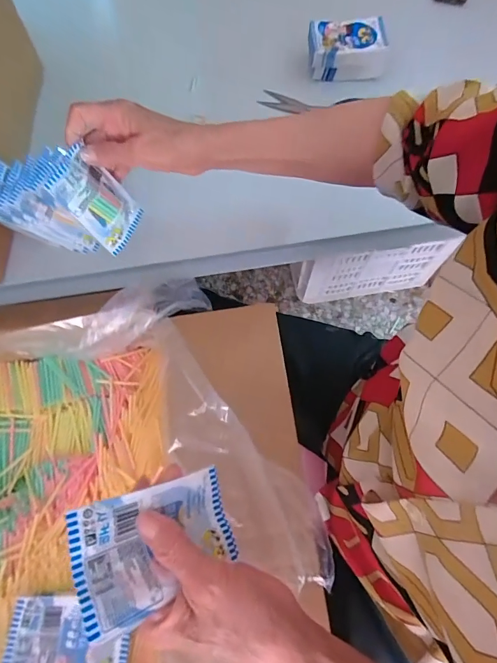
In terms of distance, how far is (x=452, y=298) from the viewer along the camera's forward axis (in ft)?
0.836

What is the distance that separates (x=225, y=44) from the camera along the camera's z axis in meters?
1.180

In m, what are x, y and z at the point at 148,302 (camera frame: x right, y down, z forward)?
(-0.113, -0.033, 0.432)

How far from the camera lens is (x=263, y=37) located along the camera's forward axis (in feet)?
3.749

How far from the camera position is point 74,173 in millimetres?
347

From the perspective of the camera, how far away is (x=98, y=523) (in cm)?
22.2

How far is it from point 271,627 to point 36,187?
45.1 centimetres

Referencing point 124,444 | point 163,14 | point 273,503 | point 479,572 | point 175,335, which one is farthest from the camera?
point 163,14

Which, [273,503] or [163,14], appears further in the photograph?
[163,14]

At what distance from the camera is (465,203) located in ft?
0.935

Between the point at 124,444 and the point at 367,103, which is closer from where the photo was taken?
the point at 367,103

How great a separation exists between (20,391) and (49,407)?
0.042 meters

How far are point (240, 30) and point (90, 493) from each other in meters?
1.303

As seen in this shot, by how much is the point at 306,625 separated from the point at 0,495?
365 millimetres

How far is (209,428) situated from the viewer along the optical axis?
0.370 metres

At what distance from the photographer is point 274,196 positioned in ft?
1.546

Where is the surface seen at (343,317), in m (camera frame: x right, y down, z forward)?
(0.298, -0.045, 1.192)

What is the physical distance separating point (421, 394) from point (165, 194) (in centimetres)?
37.4

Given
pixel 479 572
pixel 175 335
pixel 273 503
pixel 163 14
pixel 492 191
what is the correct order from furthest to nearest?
pixel 163 14
pixel 175 335
pixel 273 503
pixel 492 191
pixel 479 572

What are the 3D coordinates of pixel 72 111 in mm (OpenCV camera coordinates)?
(-157, -196, 340)

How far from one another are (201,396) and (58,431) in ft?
0.685

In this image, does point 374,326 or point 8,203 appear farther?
point 374,326

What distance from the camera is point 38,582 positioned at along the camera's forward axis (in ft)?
1.196
